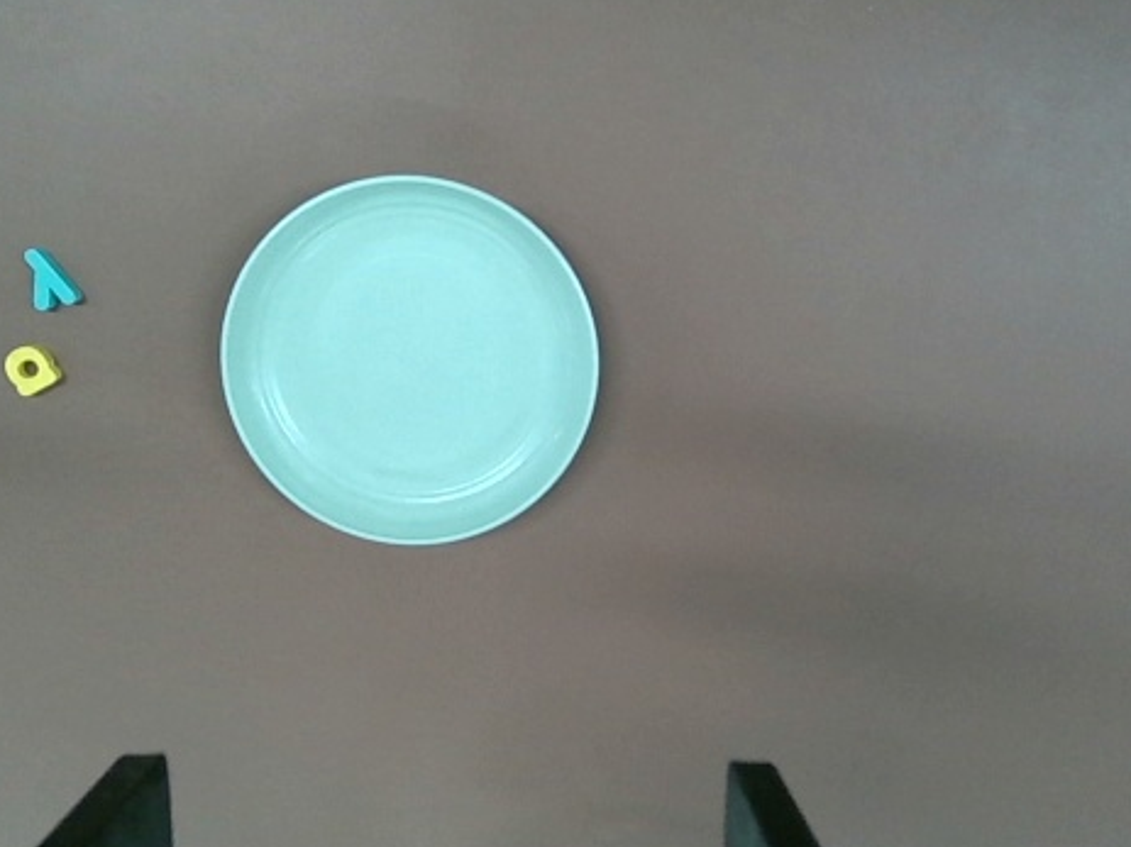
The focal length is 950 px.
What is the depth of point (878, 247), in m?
0.506
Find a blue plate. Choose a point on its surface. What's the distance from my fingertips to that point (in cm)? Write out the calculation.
Where the fingertips would meet: at (456, 782), depth ≈ 16.4 cm
Blue plate: at (411, 347), depth ≈ 51.9 cm
Ahead = object depth - fingertip depth = 51.9 - 16.4 = 35.5 cm
Right of the fingertips ≈ -4.8 cm
Down from the fingertips ≈ -10.9 cm
Total distance = √(ahead² + right² + down²) = √(35.5² + (-4.8)² + (-10.9)²) = 37.4 cm
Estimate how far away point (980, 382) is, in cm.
52.6
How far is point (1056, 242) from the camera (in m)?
0.505
